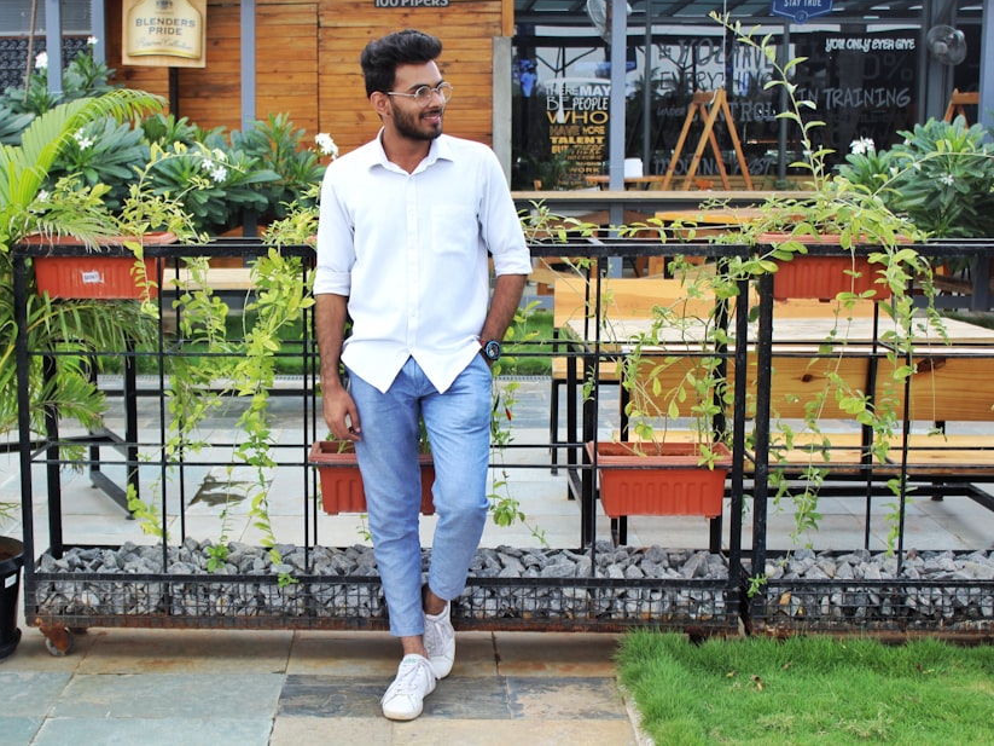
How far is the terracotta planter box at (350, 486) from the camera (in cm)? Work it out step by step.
Opposite edges: (309, 462), (433, 462)
Actual size ≈ 35.2 cm
Size in the image = 433 - 309 = 124 px
Focal length ≈ 1300 px
Distance = focal length * actual size / size in the image = 1300 * 35.2 / 124 = 369.0 cm
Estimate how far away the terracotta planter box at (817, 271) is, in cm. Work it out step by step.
Opposite edges: (760, 238), (889, 295)
Actual size ≈ 39.0 cm
Size in the image = sqrt((889 - 760)^2 + (295 - 238)^2) = 141 px
Distance = focal length * actual size / size in the image = 1300 * 39.0 / 141 = 359.6 cm
